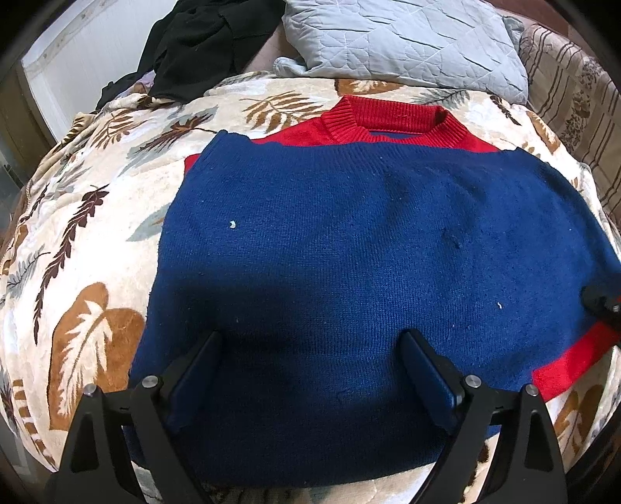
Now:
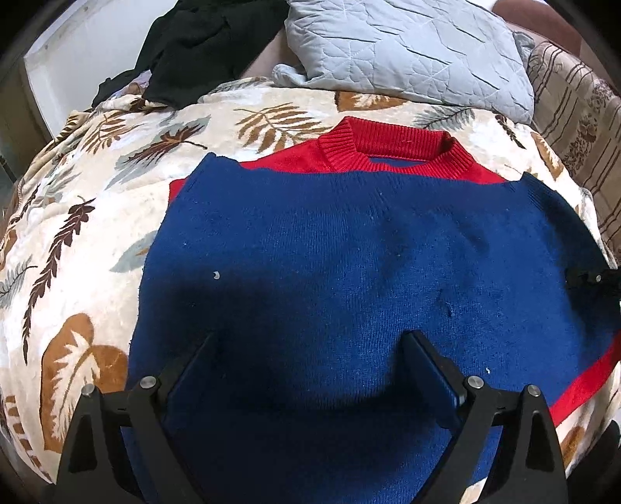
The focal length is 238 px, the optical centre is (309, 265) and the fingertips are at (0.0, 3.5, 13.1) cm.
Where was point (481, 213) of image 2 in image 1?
[478, 170]
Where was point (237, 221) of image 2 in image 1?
[251, 181]
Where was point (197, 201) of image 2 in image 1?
[213, 167]
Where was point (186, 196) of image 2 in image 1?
[203, 164]
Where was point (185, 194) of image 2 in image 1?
[201, 163]
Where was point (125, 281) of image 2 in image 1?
[141, 248]
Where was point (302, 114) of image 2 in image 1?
[304, 100]
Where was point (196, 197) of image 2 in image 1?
[212, 164]
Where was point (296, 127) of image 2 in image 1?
[300, 111]
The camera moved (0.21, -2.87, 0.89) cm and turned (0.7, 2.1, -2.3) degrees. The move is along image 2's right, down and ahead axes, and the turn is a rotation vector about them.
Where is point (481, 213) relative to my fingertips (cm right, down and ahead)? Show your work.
In image 1: (478, 170)
Lens distortion: too large to triangulate
Depth ≈ 13.9 cm
Right of the camera ≈ 12.8 cm
Down from the camera ≈ -3.9 cm
From the fingertips = (right, down, depth) - fingertips = (12.8, -3.9, 13.9) - (0.0, 3.5, 13.1) = (12.8, -7.4, 0.8) cm
If I closed now, would that point be between the fingertips? no
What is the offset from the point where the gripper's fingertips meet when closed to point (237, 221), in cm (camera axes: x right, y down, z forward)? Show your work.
In image 1: (251, 181)
Lens distortion: too large to triangulate
Depth ≈ 14.0 cm
Right of the camera ≈ -4.4 cm
Down from the camera ≈ -2.7 cm
From the fingertips = (right, down, depth) - fingertips = (-4.4, -2.7, 14.0) - (0.0, 3.5, 13.1) = (-4.4, -6.2, 0.9) cm
If I closed now, would that point be between the fingertips? no
